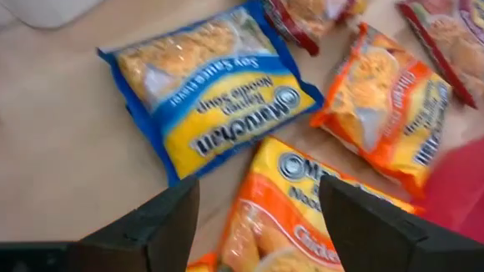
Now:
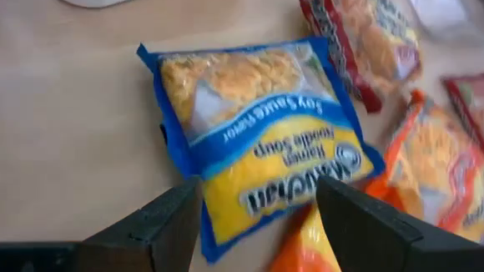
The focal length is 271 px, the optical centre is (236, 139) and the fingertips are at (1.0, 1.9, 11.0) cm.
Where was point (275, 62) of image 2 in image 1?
[213, 33]
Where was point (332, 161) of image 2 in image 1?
[270, 104]
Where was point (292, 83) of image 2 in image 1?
[229, 47]
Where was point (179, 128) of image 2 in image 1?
[140, 104]
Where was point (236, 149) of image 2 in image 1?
[182, 110]
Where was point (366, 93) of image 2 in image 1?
[303, 39]
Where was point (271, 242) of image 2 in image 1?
[237, 174]
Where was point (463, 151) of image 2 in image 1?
[402, 70]
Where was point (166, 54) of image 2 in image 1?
[119, 51]
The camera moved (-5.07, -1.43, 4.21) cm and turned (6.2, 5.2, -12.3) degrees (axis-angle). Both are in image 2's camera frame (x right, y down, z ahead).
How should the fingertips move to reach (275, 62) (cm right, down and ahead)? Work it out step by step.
Match in image 1: (213, 33)
Lens distortion: small
Without the rotation = (213, 33) rotated by (-6.2, -5.2, 12.3) degrees = (209, 60)
Shift in x = 209 − 275 = -66 px
Pixels from centre = 209 − 236 = -27 px
Depth = (focal length × move right − pixels from centre × move ahead) / shift = (271 × (-5.07) − (-27) × 4.21) / (-66) = (-1373.97 − (-113.67)) / (-66) = -1260.3 / (-66) = 19.1 cm
Right of the camera = (x − centre x) × depth / focal length = (275 − 236) × 19.1 / 271 = 2.7 cm
Down from the camera = (y − centre y) × depth / focal length = (62 − 139) × 19.1 / 271 = -5.4 cm
From the fingertips = (right, down, depth) − fingertips = (2.7, -5.4, 19.1) − (1.0, 1.9, 11.0) = (1.7, -7.3, 8.1) cm
Would the fingertips close on that exact spot? no
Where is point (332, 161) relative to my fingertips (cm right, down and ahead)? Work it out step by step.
Match in image 1: (270, 104)
Lens distortion: small
Without the rotation = (270, 104) rotated by (-6.2, -5.2, 12.3) degrees = (249, 139)
Shift in x = 249 − 332 = -83 px
Pixels from centre = 249 − 236 = 13 px
Depth = (focal length × move right − pixels from centre × move ahead) / shift = (271 × (-5.07) − 13 × 4.21) / (-83) = (-1373.97 − 54.73) / (-83) = -1428.7 / (-83) = 17.2 cm
Right of the camera = (x − centre x) × depth / focal length = (332 − 236) × 17.2 / 271 = 6.1 cm
Down from the camera = (y − centre y) × depth / focal length = (161 − 139) × 17.2 / 271 = 1.4 cm
From the fingertips = (right, down, depth) − fingertips = (6.1, 1.4, 17.2) − (1.0, 1.9, 11.0) = (5.1, -0.5, 6.2) cm
Would the fingertips close on that exact spot? no
